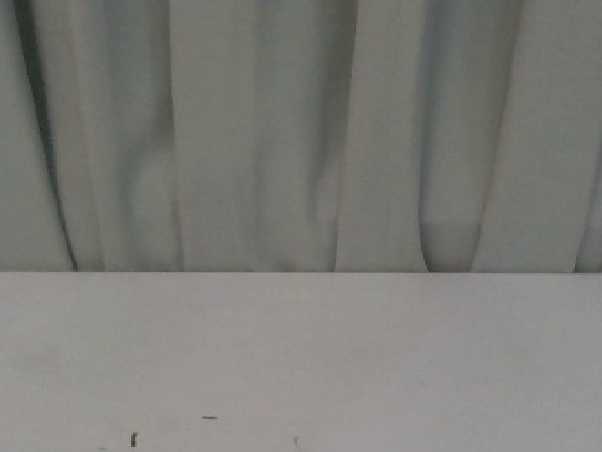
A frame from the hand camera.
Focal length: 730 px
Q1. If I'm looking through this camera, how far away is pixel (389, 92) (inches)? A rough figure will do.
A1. 22 inches, roughly.

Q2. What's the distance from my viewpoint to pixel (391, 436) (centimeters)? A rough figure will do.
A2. Looks like 48 centimeters.

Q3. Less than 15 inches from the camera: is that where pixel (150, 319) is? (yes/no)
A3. No.

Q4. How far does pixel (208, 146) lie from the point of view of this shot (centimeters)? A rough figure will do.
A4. About 58 centimeters.

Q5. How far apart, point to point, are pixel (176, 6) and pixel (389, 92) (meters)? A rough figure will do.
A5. Estimated: 0.17 meters.

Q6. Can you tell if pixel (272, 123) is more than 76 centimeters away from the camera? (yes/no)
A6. No.

